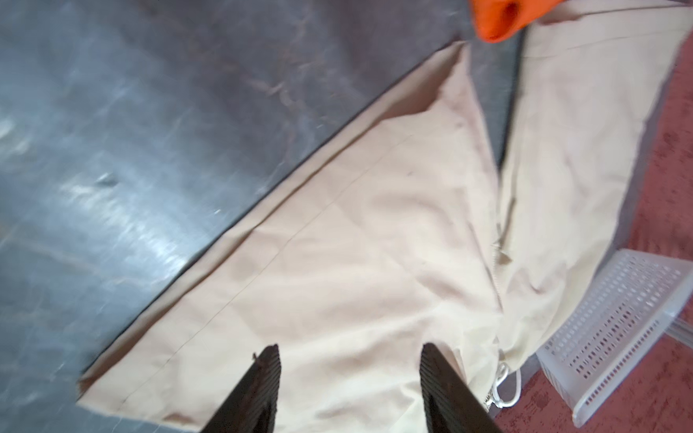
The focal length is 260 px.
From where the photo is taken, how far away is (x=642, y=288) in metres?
0.482

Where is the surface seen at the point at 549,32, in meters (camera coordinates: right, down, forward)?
(0.164, -0.139, 0.208)

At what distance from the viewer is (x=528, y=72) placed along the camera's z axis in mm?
215

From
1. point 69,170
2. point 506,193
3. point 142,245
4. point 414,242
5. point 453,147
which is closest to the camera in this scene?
point 69,170

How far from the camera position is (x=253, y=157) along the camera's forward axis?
0.480 feet

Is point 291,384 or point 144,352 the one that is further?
point 291,384

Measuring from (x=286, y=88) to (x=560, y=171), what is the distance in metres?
0.323

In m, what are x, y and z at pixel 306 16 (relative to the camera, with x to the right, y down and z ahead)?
(-0.020, -0.093, 0.130)

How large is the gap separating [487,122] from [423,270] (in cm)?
13.2

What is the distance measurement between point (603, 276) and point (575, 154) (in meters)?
0.393

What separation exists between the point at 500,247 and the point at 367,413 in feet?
0.729

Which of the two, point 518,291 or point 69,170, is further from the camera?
point 518,291

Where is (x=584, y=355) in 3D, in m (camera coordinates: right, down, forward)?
(0.428, 0.234, 0.478)

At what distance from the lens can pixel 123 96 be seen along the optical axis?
0.112 meters

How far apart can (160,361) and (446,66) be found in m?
0.258

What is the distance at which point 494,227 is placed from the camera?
273 millimetres

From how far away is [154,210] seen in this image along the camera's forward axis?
0.445ft

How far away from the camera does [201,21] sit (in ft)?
0.371

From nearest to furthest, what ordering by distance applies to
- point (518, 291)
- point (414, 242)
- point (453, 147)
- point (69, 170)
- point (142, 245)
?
1. point (69, 170)
2. point (142, 245)
3. point (453, 147)
4. point (414, 242)
5. point (518, 291)

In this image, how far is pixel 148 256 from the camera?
144 millimetres

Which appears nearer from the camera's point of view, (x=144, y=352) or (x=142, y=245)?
(x=142, y=245)

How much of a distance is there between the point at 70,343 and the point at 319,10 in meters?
0.208

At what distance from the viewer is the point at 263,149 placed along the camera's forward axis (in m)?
0.147
